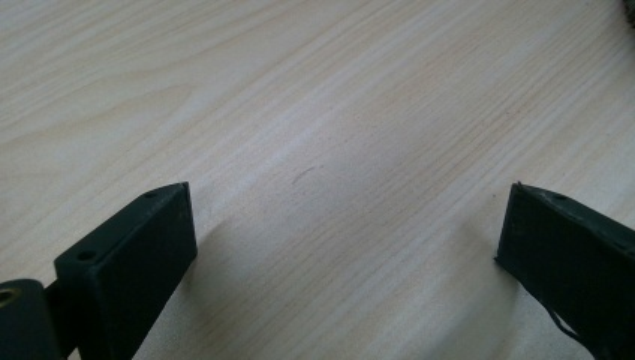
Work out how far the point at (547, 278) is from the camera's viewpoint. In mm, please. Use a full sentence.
From where the picture was taken, the point at (547, 278) is about 73 millimetres away.

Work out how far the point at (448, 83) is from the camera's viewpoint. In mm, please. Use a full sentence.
From where the picture was taken, the point at (448, 83) is about 128 millimetres away.

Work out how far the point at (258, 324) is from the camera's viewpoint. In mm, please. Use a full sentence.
From where the picture was taken, the point at (258, 324) is about 90 millimetres away.

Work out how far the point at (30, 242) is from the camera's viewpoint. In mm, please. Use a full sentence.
From where the picture was taken, the point at (30, 242) is about 101 millimetres away.

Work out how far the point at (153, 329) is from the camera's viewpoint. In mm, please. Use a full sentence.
From where the picture was taken, the point at (153, 329) is about 90 millimetres away.

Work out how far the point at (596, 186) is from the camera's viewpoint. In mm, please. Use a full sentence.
From where the picture was taken, the point at (596, 186) is about 108 millimetres away.

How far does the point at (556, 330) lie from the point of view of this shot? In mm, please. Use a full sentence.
The camera sees the point at (556, 330) at a depth of 89 millimetres.

